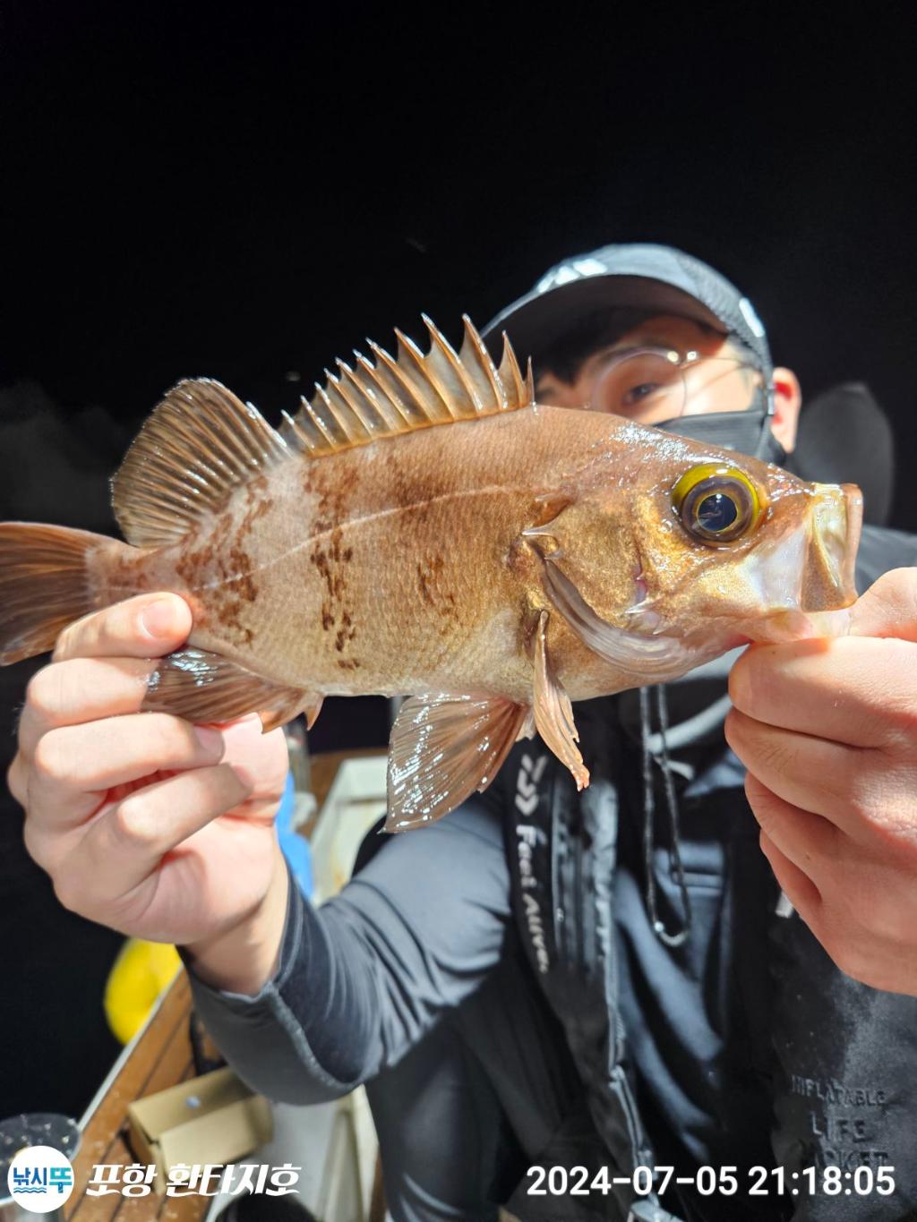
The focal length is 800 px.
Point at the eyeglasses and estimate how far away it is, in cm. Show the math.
Location: (670, 384)
Edge pixels: (593, 385), (763, 382)
Span in pixels = √((763 − 593)² + (385 − 382)²) = 170 px
Real span ≈ 13.2 cm
Distance from the camera = focal length × real span ÷ span in pixels = 800 × 13.2 ÷ 170 = 62.1 cm
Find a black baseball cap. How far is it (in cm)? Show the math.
Location: (629, 291)
Edge pixels: (484, 328), (743, 296)
Span in pixels = √((743 − 484)² + (328 − 296)²) = 261 px
Real span ≈ 20.7 cm
Distance from the camera = focal length × real span ÷ span in pixels = 800 × 20.7 ÷ 261 = 63.4 cm
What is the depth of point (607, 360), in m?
0.632
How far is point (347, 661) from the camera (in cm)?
45.6
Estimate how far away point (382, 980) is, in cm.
74.6
